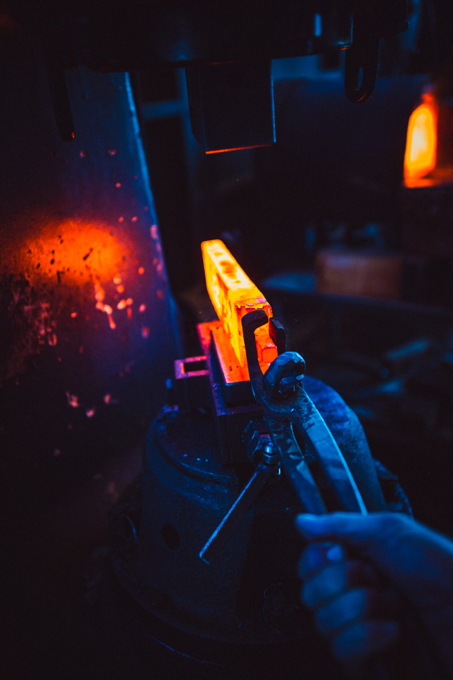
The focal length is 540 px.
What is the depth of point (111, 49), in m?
0.405
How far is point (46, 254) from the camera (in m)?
0.649
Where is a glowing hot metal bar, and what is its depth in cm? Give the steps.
Pixel: (236, 300)
Endpoints: (209, 241), (266, 368)
Size in the image = √((266 - 209)² + (368 - 241)²) = 139 px
Real size ≈ 15.0 cm
Distance = focal length × real size / size in the image = 540 × 15.0 / 139 = 58.3 cm
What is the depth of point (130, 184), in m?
0.743
